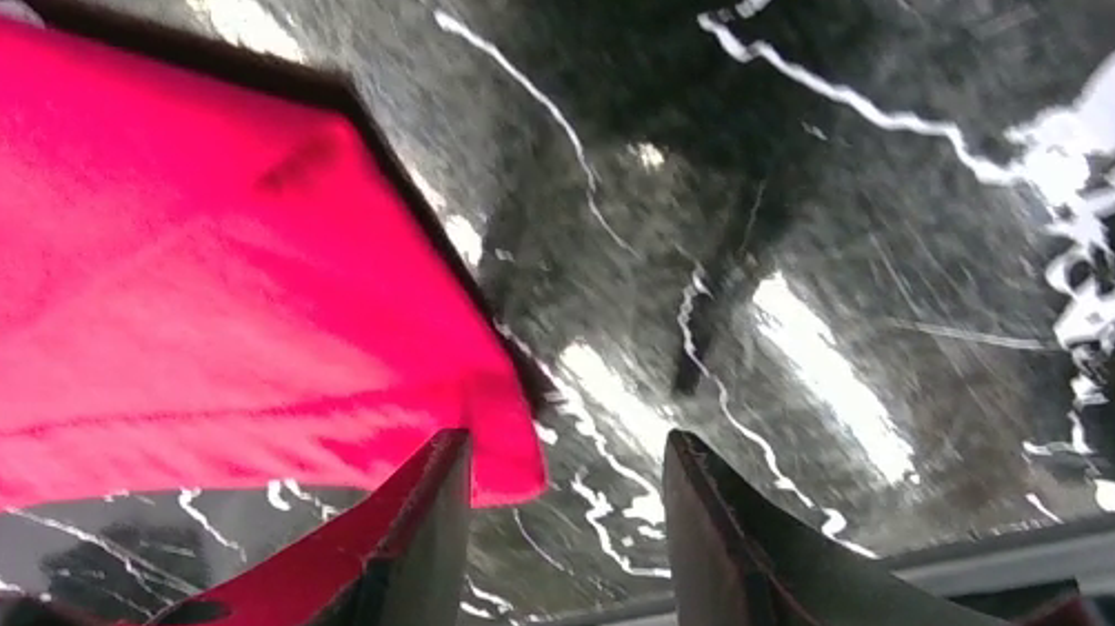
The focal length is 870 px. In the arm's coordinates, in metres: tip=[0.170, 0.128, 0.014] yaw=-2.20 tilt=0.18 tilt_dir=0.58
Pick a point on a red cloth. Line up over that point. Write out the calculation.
Red cloth: pixel (145, 274)
Going straight down, the gripper lands at: (575, 404)
Offset right in the image ~ -0.070 m
Offset up in the image ~ 0.027 m
Image right, in the arm's axes = (cos(yaw), sin(yaw)) = (cos(-2.20), sin(-2.20)) = (-0.589, -0.808)
Image up, in the arm's axes = (-sin(yaw), cos(yaw)) = (0.808, -0.589)
Move = offset right * image right + offset up * image up = -0.070 * (-0.589, -0.808) + 0.027 * (0.808, -0.589) = (0.063, 0.041) m
New position = tip + move = (0.170, 0.128) + (0.063, 0.041) = (0.233, 0.169) m
Distance to move = sqrt(0.063**2 + 0.041**2) = 0.075 m
Lined up before the move (within 0.02 m)? 0.075 >= 0.02, so no
